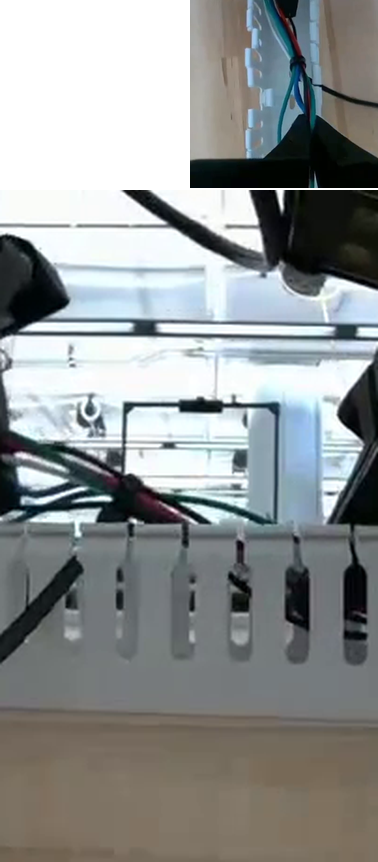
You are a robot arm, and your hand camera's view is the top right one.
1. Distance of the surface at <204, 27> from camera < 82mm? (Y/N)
N
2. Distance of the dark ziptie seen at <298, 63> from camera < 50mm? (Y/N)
N
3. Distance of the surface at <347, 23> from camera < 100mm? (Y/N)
N
